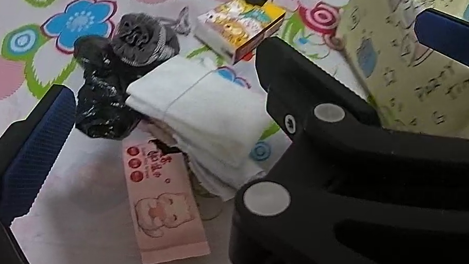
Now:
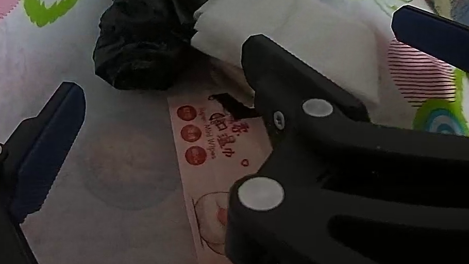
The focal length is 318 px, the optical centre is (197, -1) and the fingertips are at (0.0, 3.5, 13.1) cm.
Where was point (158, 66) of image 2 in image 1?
[114, 123]
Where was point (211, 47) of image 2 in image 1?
[145, 110]
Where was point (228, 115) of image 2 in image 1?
[159, 151]
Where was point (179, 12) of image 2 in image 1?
[125, 88]
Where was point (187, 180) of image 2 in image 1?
[131, 192]
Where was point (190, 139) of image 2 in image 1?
[134, 167]
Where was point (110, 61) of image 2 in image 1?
[84, 119]
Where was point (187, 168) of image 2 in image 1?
[131, 184]
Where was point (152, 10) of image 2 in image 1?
[109, 88]
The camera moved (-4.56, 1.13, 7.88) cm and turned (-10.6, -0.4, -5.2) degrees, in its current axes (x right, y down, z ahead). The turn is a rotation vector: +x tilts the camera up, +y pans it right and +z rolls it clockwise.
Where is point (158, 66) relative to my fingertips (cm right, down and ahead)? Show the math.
Match in image 1: (114, 123)
Lens distortion: too large to triangulate
Depth ≈ 13.2 cm
Right of the camera = (x − centre x) × depth / focal length = (158 − 197) × 13.2 / 318 = -1.6 cm
Down from the camera = (y − centre y) × depth / focal length = (66 − (-1)) × 13.2 / 318 = 2.8 cm
Offset = (right, down, depth) − fingertips = (-1.6, 2.8, 13.2) − (0.0, 3.5, 13.1) = (-1.6, -0.7, 0.1) cm
Between the fingers? yes
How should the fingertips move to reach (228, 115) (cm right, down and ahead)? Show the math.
Match in image 1: (159, 151)
Lens distortion: too large to triangulate
Depth ≈ 13.4 cm
Right of the camera ≈ 1.4 cm
Down from the camera ≈ 5.1 cm
Offset = (right, down, depth) − fingertips = (1.4, 5.1, 13.4) − (0.0, 3.5, 13.1) = (1.4, 1.6, 0.3) cm
Between the fingers? maybe
